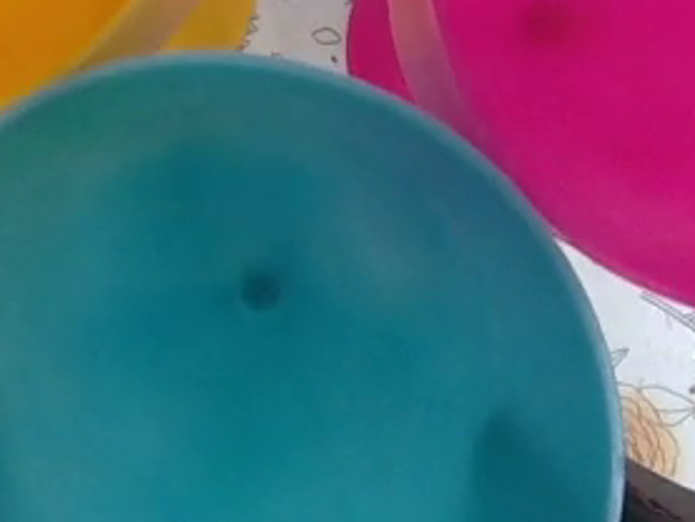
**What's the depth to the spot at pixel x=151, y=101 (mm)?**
106 millimeters.

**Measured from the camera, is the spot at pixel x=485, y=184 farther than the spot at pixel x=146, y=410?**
No.

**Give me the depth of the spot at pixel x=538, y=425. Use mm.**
115 millimeters.

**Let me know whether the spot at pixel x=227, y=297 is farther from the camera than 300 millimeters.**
No.

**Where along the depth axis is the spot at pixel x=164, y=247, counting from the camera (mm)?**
134 millimeters.

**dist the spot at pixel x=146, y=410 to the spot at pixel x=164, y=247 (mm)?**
24 millimeters.

